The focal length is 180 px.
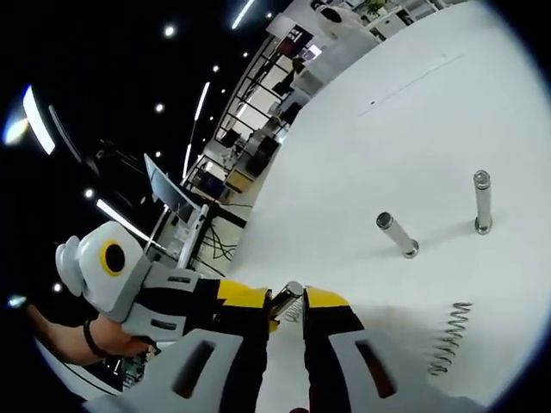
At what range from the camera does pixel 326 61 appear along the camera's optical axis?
2.534 feet

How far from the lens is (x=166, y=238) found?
520.6cm

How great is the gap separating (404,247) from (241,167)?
504.6 centimetres

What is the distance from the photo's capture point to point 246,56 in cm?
388.3

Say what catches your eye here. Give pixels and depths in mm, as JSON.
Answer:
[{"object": "small steel coil spring", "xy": [290, 313], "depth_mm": 212}]

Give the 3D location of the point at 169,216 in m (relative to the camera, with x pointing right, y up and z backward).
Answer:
(-3.959, -0.212, -5.441)

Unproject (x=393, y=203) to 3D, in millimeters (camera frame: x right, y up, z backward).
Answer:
(118, 7, -171)

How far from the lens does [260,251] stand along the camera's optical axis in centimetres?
39.8

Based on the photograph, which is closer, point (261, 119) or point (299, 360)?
point (299, 360)

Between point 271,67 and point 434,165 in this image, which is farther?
point 271,67

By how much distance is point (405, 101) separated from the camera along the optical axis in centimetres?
21.5

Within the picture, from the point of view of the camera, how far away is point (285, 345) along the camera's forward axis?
7.19 inches

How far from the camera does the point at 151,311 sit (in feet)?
0.34

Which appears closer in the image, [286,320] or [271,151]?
[286,320]

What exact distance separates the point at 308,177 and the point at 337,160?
8.3 cm

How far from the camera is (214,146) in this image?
5.50m

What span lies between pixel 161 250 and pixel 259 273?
20.673 feet

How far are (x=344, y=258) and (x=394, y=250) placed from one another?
2.43 inches
